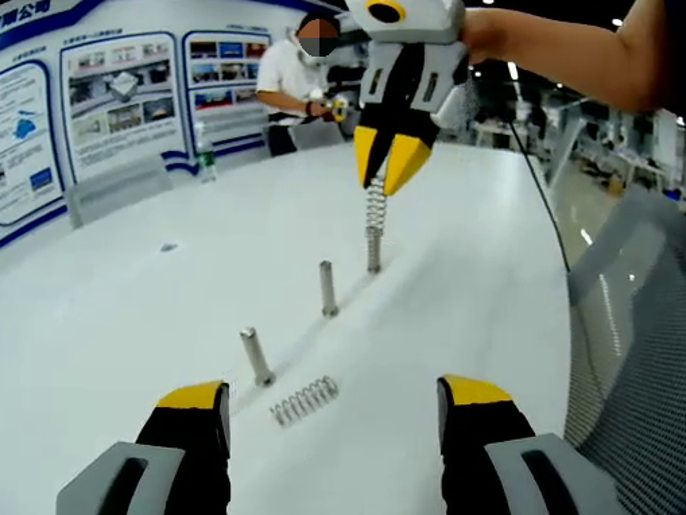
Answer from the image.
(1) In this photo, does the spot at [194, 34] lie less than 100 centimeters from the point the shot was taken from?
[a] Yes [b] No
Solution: b
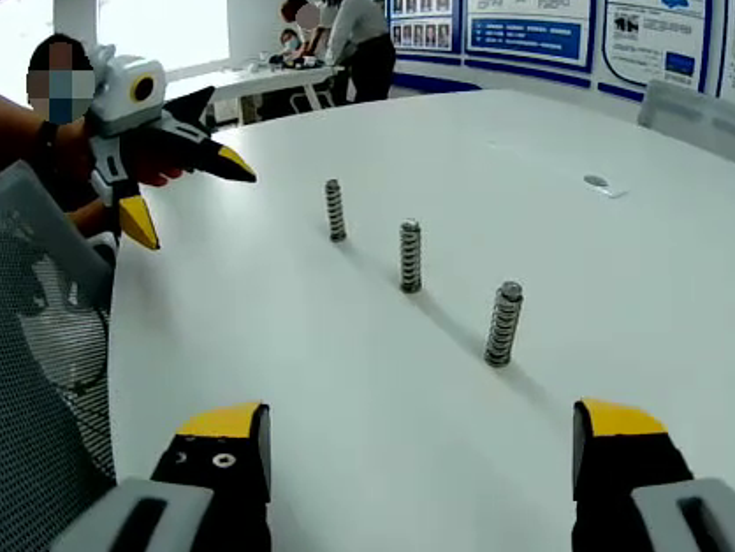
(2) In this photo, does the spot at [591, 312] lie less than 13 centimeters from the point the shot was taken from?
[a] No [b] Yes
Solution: a
